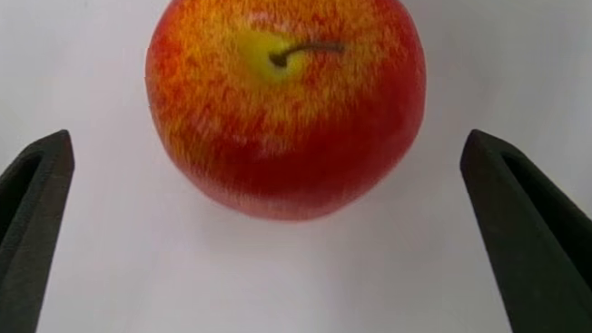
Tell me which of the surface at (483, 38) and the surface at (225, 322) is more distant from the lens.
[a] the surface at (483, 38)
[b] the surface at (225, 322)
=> a
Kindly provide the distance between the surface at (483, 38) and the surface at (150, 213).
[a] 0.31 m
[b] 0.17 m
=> b
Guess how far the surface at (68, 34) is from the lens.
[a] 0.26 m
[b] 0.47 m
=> a
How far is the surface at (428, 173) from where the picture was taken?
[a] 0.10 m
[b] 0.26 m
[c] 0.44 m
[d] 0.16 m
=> b
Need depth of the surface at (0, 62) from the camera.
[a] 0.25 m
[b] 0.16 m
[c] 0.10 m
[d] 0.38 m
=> a
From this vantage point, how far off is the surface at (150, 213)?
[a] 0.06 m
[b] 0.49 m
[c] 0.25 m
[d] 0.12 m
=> c
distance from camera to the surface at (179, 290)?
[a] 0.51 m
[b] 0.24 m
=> b
